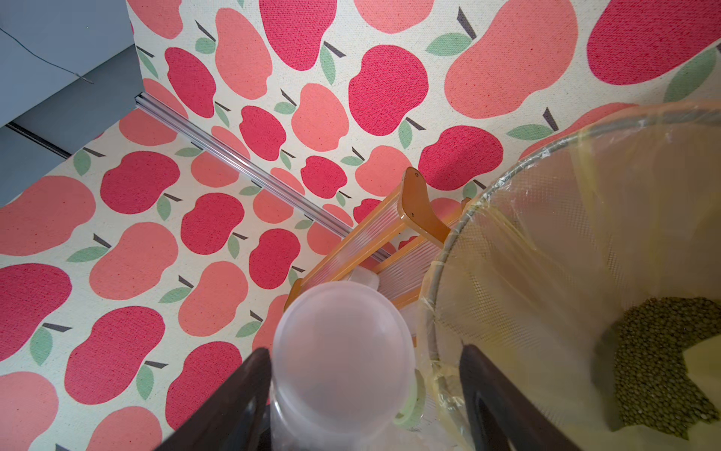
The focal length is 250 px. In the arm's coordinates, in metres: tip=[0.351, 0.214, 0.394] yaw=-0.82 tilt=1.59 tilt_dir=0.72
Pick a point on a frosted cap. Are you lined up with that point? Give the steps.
Frosted cap: pixel (344, 359)
Spot straight below the gripper: (363, 361)
Offset right in the picture ≈ 0.003 m
Offset up in the picture ≈ -0.007 m
Picture right, in the arm's axes = (cos(yaw), sin(yaw)) = (cos(-0.82), sin(-0.82)) = (0.682, -0.731)
Picture up, in the arm's axes = (-sin(yaw), cos(yaw)) = (0.731, 0.682)
Move = offset right · picture right + offset up · picture up = 0.003 · (0.682, -0.731) + (-0.007) · (0.731, 0.682) = (-0.003, -0.007) m
Goal = tip + move = (0.351, 0.214) + (-0.003, -0.007) = (0.348, 0.207) m
Distance to move = √((-0.003)² + (-0.007)²) = 0.008 m
Lined up (within 0.02 m)? 0.008 < 0.02, so yes
